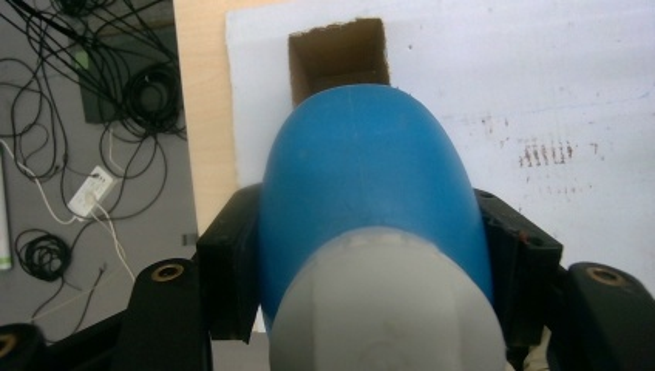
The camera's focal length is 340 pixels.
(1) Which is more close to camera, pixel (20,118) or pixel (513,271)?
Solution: Pixel (513,271)
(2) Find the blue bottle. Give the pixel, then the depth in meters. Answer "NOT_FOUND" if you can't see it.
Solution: (363,186), 0.076 m
